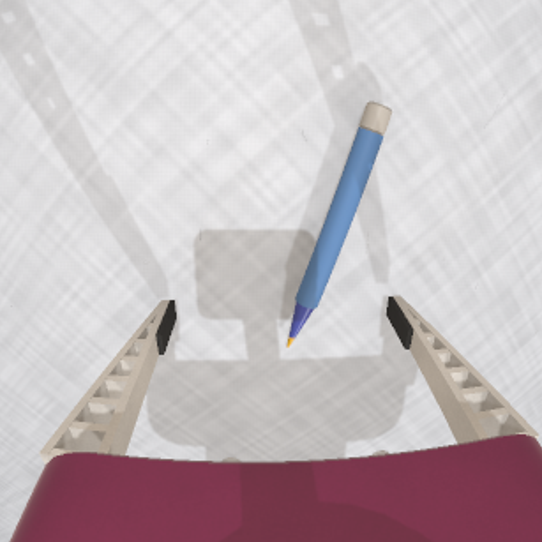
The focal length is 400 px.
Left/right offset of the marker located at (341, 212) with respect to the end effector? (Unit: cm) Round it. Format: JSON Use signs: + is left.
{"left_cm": -2}
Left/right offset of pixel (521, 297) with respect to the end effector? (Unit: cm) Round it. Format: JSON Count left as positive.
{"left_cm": -14}
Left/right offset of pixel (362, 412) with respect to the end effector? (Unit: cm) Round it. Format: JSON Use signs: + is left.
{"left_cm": -5}
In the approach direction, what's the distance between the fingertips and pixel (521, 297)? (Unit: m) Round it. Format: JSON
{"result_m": 0.01}
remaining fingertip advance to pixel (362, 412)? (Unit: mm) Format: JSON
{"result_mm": 8}
